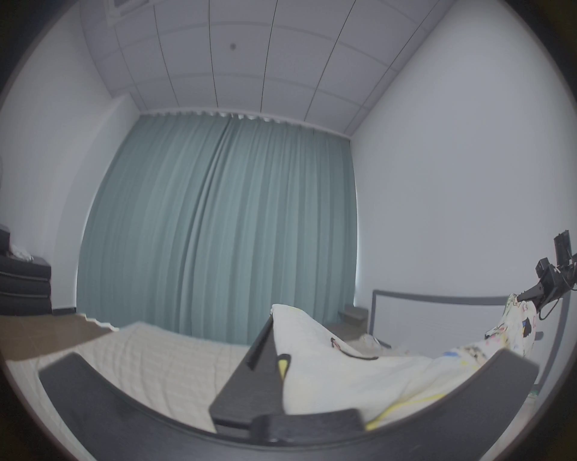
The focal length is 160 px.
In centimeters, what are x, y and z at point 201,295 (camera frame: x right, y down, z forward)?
(-77.3, 59.3, 121.6)

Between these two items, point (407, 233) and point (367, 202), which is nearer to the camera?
point (407, 233)

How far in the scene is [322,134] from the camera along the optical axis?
1.985 m

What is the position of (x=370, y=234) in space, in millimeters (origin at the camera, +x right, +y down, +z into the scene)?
(858, 49, 1480)

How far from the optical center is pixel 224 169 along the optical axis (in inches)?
60.90

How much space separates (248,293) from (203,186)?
3.810 feet

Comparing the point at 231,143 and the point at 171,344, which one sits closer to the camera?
the point at 171,344

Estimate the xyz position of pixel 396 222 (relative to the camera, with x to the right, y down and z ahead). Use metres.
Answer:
(0.927, -0.064, 1.151)

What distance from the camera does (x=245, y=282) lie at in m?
1.325

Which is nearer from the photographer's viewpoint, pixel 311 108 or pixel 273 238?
pixel 273 238

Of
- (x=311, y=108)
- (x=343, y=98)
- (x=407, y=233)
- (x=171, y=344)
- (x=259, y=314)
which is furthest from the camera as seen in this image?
(x=311, y=108)

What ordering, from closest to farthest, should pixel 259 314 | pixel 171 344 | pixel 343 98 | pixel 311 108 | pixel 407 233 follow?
pixel 171 344 < pixel 407 233 < pixel 259 314 < pixel 343 98 < pixel 311 108

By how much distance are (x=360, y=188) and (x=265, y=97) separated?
1635mm

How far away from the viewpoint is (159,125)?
1.531 m

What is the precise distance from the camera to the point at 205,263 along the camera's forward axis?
4.216ft

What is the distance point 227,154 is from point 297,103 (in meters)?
1.086

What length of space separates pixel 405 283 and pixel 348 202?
1123 millimetres

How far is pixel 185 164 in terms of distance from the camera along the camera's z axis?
1.469 m

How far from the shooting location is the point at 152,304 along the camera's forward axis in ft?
3.548

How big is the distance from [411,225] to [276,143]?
1.693 m

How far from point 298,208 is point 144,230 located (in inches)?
64.70

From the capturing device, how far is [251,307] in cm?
128.5

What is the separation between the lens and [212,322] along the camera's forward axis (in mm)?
1175
